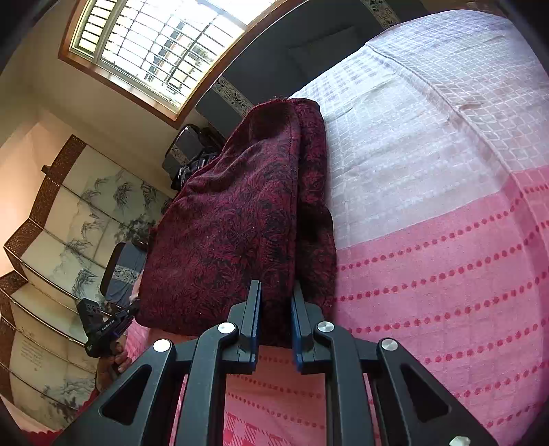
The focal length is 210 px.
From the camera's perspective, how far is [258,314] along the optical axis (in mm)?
89

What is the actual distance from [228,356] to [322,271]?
76 millimetres

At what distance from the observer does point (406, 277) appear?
8.7 cm

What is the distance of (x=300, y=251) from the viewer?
133 mm

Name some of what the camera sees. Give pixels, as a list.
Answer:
- folding screen [68, 219]

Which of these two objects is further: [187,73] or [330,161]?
[187,73]

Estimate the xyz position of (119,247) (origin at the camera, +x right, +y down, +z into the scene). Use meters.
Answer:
(-1.310, 0.121, 1.448)

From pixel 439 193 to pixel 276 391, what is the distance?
15.5 cm

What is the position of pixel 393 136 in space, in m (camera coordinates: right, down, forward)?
(0.095, -0.077, 0.135)

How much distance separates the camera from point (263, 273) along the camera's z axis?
118mm

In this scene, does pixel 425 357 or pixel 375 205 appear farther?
pixel 375 205

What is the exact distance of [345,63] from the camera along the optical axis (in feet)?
0.94

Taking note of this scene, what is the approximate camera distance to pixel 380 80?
7.17 inches

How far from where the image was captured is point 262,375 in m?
0.12

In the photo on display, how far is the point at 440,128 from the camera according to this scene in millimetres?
101

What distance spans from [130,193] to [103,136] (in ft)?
2.33

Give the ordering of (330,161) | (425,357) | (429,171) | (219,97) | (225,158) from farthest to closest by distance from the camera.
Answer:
(219,97), (225,158), (330,161), (429,171), (425,357)

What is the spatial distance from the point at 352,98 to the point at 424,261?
0.22 metres
